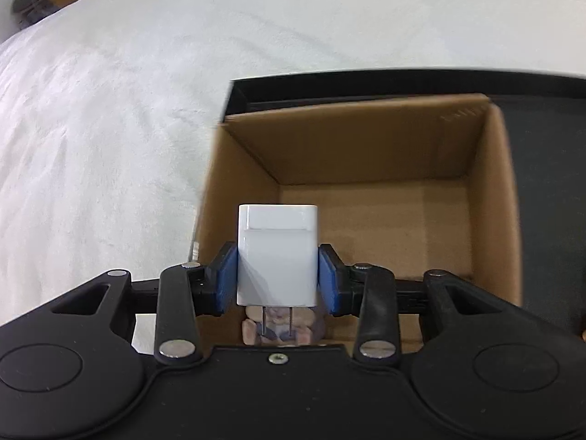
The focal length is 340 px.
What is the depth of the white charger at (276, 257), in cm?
13.0
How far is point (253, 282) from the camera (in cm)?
12.3
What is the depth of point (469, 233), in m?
0.19
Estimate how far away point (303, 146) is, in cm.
19.6
